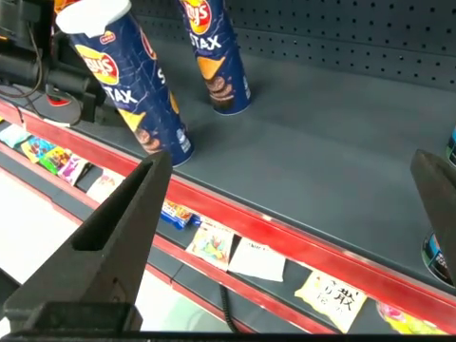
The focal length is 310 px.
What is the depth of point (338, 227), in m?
0.331
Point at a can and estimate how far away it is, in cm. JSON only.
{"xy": [109, 39], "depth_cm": 28.4}
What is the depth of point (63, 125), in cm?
53.5
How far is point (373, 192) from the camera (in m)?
0.352
